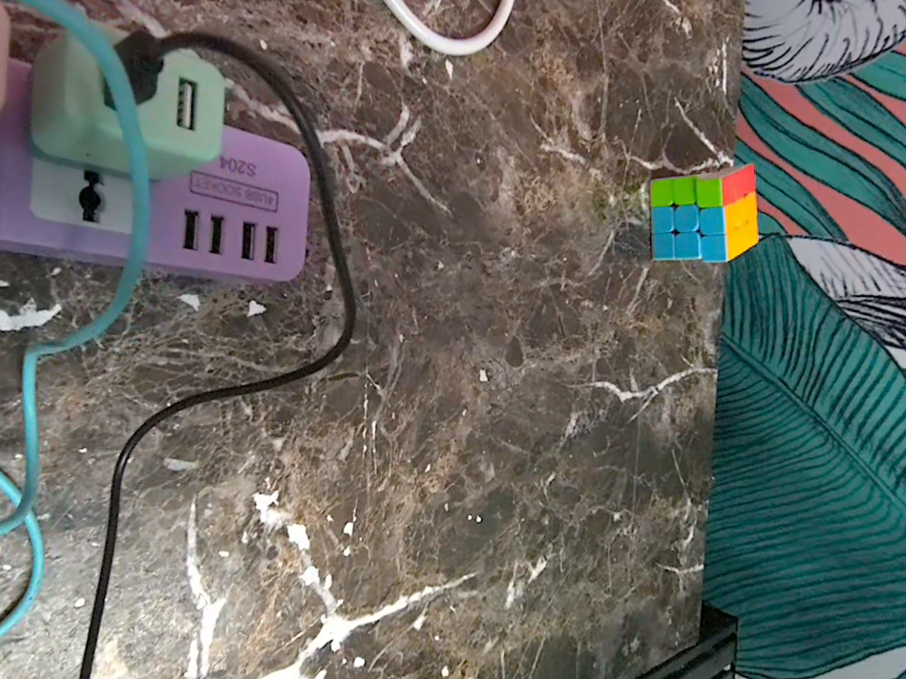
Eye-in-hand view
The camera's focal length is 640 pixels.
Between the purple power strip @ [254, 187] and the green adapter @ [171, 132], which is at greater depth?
Probably the purple power strip.
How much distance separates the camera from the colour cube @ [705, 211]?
It's about 17.7 in away.
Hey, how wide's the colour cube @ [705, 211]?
The colour cube @ [705, 211]: about 2.9 in.
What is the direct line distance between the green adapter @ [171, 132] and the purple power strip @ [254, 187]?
Roughly 2.6 in.
